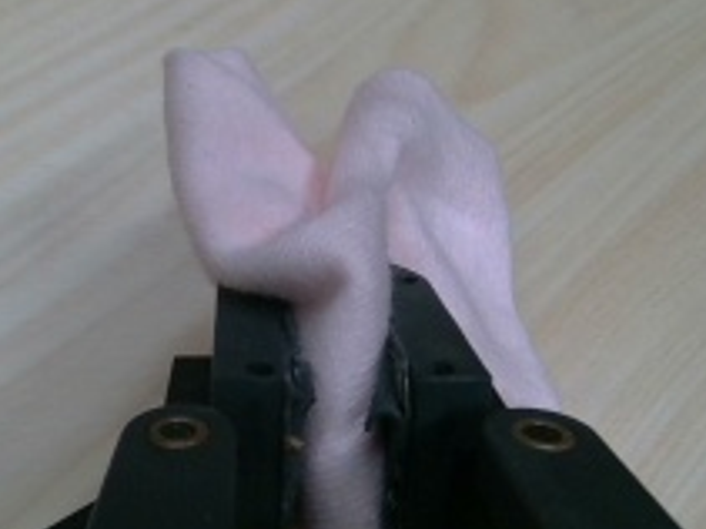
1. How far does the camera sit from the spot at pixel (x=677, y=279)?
Maybe 196 millimeters.
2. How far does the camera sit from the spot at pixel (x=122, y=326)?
Maybe 144 millimeters.
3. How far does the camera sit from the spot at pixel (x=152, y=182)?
Maybe 159 millimeters.
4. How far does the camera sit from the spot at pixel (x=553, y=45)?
Maybe 218 millimeters.
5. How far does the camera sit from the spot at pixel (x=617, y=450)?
Maybe 170 millimeters.
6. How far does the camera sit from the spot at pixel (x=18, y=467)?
Maybe 127 millimeters.
